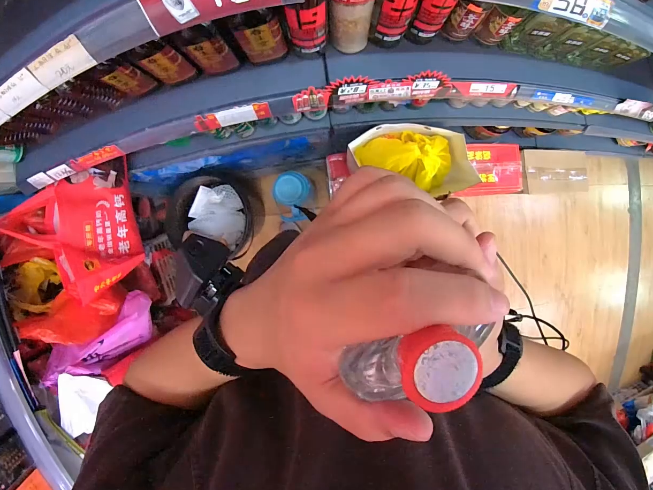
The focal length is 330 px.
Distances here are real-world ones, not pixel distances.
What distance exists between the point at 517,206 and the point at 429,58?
1.215 m

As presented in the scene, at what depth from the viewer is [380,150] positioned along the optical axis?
33.18 inches

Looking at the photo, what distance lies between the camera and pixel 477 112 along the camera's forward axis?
0.882 meters

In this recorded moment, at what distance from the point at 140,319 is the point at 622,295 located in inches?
100.88

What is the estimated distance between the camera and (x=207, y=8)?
0.634 ft

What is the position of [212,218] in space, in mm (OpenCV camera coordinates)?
(-455, -111, 1269)

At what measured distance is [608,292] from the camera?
1.482 meters

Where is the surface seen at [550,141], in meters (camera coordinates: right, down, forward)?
(1.049, -0.501, 1.238)

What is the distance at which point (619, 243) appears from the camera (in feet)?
4.791

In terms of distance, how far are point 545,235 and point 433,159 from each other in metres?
1.099

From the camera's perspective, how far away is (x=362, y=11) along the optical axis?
373 millimetres

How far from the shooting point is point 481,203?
4.692ft

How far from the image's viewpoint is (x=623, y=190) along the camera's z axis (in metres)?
1.382

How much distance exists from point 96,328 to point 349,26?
2.733 ft

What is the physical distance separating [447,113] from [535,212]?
35.91 inches

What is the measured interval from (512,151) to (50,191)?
150.0 cm

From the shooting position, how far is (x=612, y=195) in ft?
4.553

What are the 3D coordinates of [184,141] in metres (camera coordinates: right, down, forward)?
(-0.412, -0.305, 0.868)
